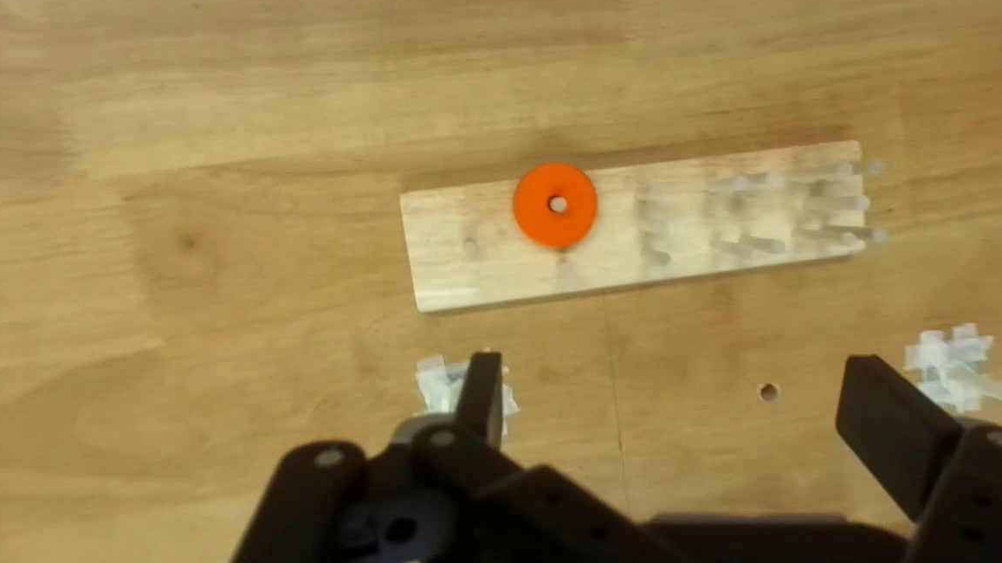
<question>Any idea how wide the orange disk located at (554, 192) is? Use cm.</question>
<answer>3.6 centimeters</answer>
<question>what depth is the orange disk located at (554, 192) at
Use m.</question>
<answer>0.277 meters</answer>
